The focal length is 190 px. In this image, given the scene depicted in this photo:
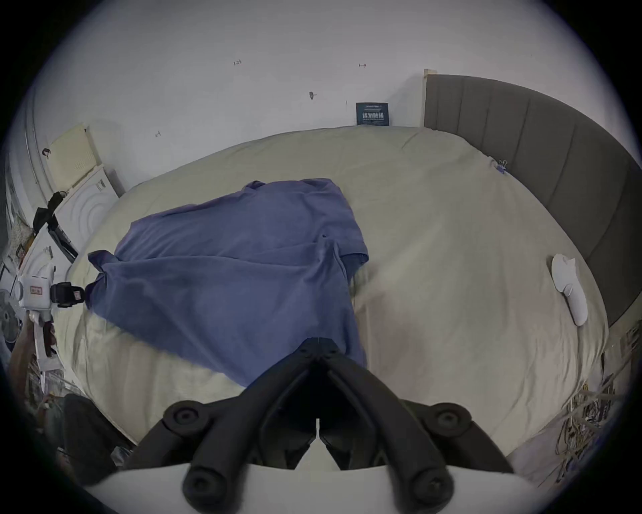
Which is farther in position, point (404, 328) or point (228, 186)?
point (228, 186)

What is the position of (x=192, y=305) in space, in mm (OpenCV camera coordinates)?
(-163, 60, 201)

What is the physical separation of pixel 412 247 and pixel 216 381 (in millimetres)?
286

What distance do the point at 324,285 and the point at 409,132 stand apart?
2.543 ft

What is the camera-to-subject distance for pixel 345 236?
245 millimetres

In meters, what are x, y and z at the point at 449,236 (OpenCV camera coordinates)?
(0.186, -0.031, 0.234)

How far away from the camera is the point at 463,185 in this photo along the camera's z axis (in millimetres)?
302

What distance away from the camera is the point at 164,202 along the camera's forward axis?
1.542 feet

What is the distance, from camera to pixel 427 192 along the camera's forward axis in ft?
0.986

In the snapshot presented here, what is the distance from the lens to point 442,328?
16.4 cm

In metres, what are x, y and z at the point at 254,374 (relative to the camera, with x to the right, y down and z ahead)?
(-0.065, 0.114, 0.156)

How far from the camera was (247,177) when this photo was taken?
17.69 inches

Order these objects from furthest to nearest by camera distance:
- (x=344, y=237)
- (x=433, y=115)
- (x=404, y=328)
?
1. (x=433, y=115)
2. (x=344, y=237)
3. (x=404, y=328)

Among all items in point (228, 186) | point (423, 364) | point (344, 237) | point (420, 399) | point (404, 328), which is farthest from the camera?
point (228, 186)

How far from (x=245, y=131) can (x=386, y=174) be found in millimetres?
895

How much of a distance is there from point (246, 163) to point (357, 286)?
1.818 feet

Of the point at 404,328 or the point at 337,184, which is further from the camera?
the point at 337,184

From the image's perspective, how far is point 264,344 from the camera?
171 millimetres

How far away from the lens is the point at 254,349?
17.0 centimetres

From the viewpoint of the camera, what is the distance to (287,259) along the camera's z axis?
0.226 m

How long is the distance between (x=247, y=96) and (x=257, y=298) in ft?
3.445

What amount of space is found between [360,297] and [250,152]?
715mm
